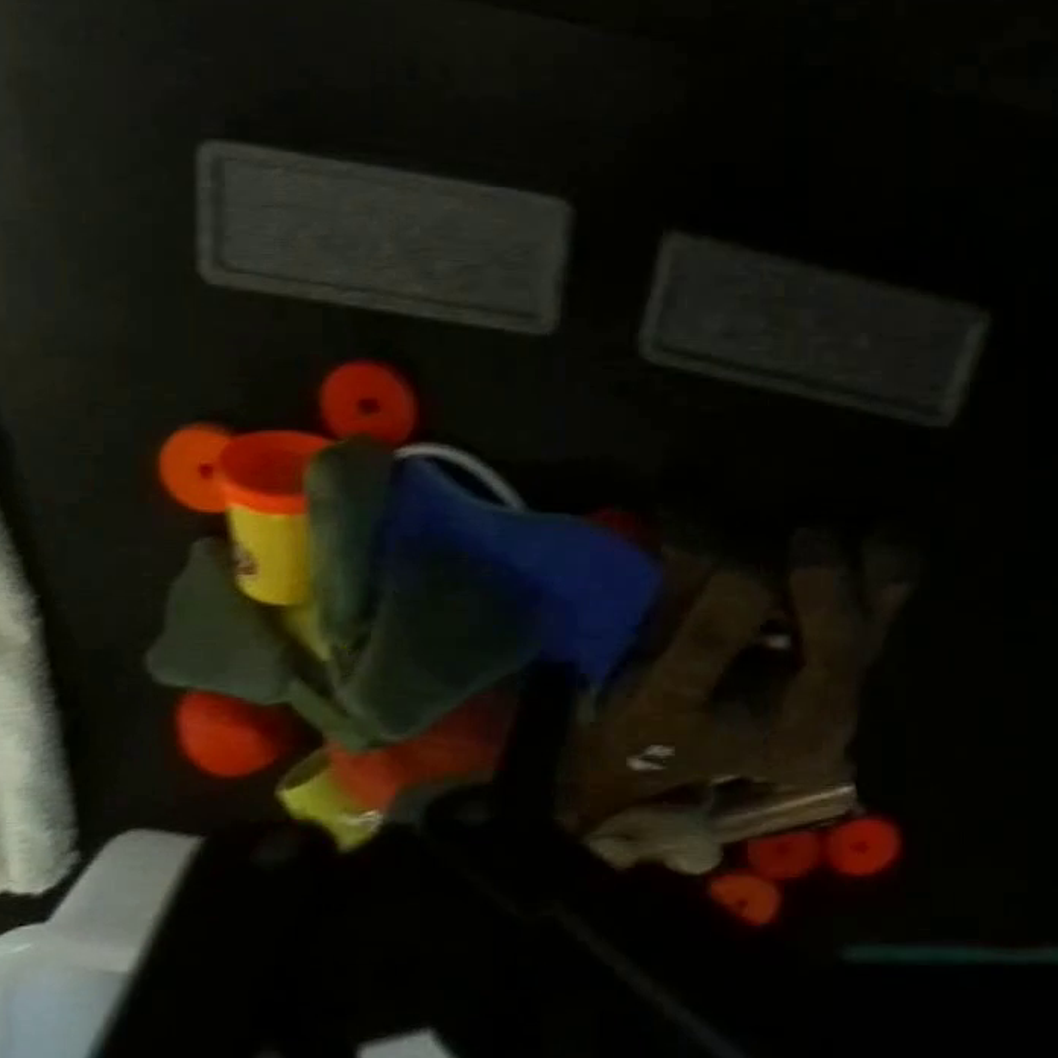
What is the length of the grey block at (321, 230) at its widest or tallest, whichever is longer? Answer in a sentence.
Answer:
Judging from the image, the grey block at (321, 230) is about 12.8 centimeters long.
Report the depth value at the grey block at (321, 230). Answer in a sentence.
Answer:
The photo places the grey block at (321, 230) at a depth of 39.1 centimeters.
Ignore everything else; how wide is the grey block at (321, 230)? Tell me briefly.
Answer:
The grey block at (321, 230) measures 4.9 centimeters across.
